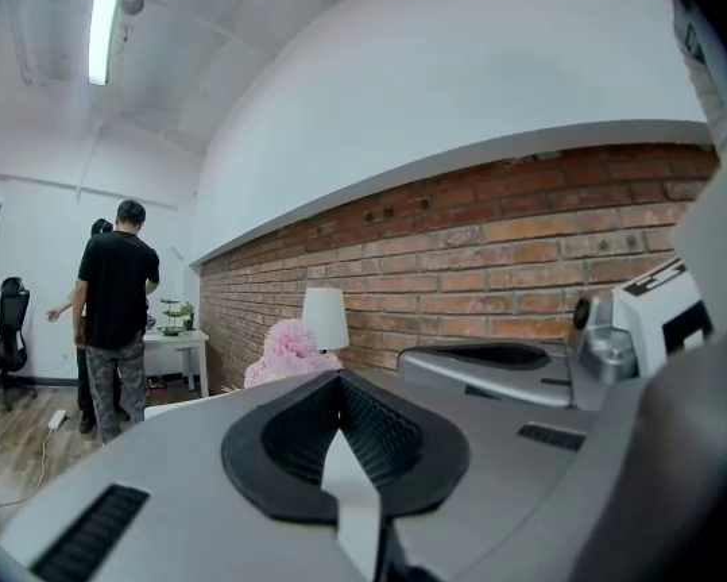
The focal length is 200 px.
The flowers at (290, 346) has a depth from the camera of 20 centimeters.
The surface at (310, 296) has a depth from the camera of 58 centimeters.
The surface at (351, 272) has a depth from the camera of 72 centimeters.
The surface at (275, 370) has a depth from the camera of 20 centimeters.
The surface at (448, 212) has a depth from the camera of 53 centimeters.
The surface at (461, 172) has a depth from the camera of 50 centimeters.
